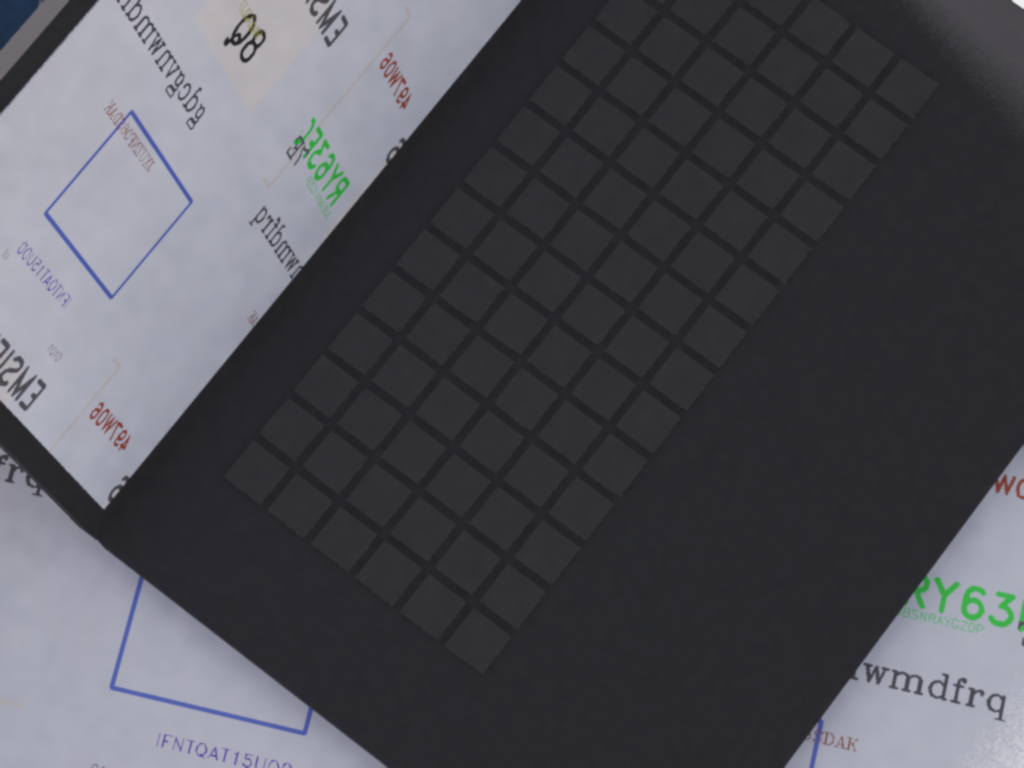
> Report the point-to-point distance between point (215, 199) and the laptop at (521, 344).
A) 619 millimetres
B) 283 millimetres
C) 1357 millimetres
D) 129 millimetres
D)
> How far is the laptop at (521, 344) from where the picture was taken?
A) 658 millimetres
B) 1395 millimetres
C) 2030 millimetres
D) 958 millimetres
D)
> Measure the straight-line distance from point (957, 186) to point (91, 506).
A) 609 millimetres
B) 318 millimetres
B)
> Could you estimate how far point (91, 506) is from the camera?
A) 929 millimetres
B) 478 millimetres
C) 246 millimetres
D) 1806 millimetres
A)
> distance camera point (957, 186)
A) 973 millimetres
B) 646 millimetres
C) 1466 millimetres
A)
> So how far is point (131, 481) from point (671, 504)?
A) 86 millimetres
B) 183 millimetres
B)
